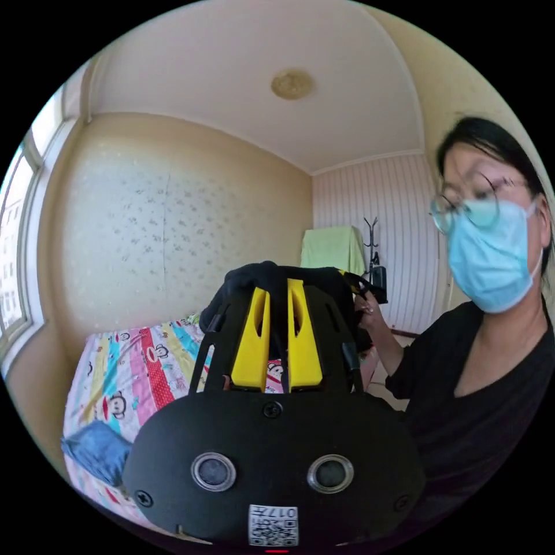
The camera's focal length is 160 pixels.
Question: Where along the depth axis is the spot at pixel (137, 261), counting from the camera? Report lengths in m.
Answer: 1.103

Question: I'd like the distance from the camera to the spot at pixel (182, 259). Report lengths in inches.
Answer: 55.2

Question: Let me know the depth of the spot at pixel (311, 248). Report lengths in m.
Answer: 2.391

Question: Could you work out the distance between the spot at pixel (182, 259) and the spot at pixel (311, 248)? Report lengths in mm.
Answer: 1734

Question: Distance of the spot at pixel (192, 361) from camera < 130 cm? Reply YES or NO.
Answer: YES.

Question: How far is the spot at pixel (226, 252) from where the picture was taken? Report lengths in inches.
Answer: 67.2

